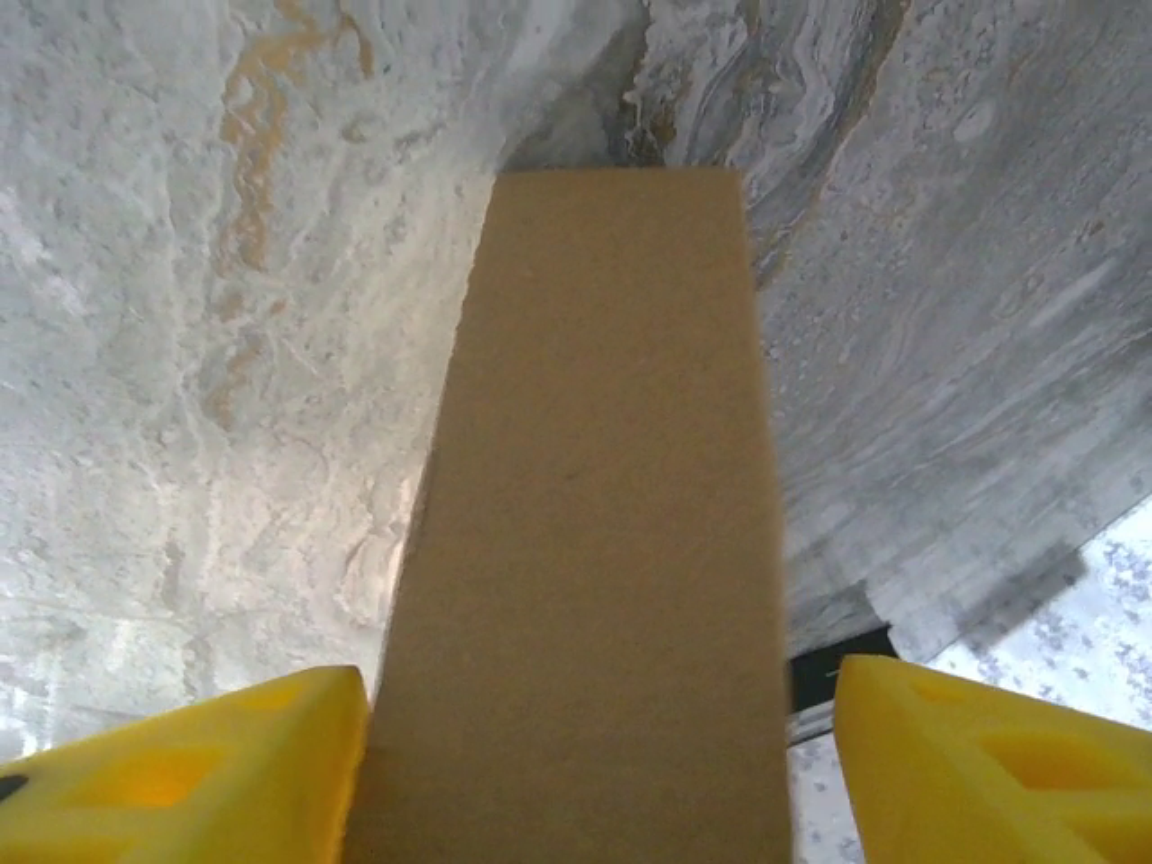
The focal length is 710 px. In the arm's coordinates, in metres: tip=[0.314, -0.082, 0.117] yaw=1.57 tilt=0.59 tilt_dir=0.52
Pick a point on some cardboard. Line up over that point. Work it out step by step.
Cardboard: at (582, 706)
Going straight down, the gripper lands at: (437, 216)
Offset right in the image ≈ -0.003 m
Offset up in the image ≈ 0.011 m (measured parallel to the ground, though from here the point appears below the landing spot)
Image right, in the arm's axes = (cos(yaw), sin(yaw)) = (cos(1.57), sin(1.57)) = (0.001, 1.000)
Image up, in the arm's axes = (-sin(yaw), cos(yaw)) = (-1.000, 0.001)
Move = offset right × image right + offset up × image up = -0.003 × (0.001, 1.000) + 0.011 × (-1.000, 0.001) = (-0.011, -0.003) m
Target = tip + move = (0.314, -0.082) + (-0.011, -0.003) = (0.303, -0.085) m
Length of the move = √((-0.011)² + (-0.003)²) = 0.011 m
Lined up already (within 0.02 m)? 0.011 < 0.02, so yes
